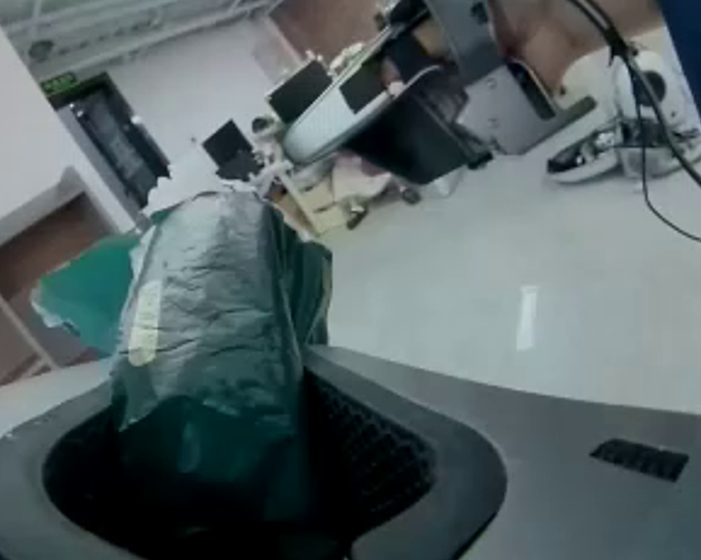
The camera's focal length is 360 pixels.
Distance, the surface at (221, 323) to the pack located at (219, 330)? around 0.2 centimetres
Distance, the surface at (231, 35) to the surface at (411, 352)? around 416.8 centimetres
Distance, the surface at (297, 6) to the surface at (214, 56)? around 136.3 centimetres
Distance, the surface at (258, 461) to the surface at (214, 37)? around 467.0 centimetres
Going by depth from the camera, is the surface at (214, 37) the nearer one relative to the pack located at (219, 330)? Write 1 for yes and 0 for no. 0
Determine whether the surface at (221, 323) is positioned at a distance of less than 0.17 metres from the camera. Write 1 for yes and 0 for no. 1
